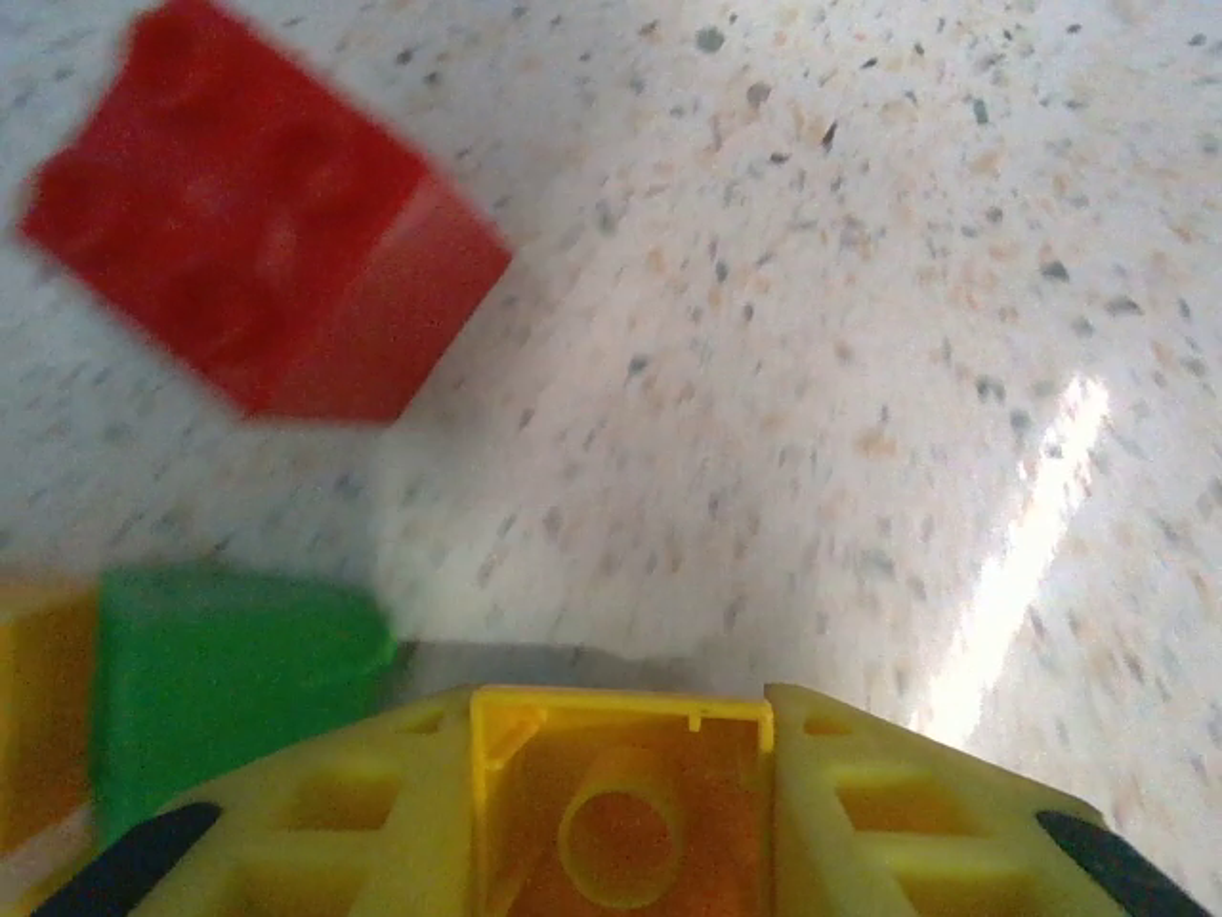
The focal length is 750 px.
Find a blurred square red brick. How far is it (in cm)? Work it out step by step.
Position in the image: (258, 237)
Edges: (168, 350), (352, 106)
Size in pixels = √((352 - 168)² + (350 - 106)²) = 306 px
Physical size ≈ 3.0 cm
Distance from the camera = focal length × physical size / size in pixels = 750 × 3.0 / 306 = 7.4 cm
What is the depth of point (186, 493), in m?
0.112
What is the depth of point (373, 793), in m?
0.070
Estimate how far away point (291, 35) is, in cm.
10.9
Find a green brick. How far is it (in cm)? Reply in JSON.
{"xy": [220, 698], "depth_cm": 8.6}
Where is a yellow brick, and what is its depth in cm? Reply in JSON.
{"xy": [575, 734], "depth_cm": 8.6}
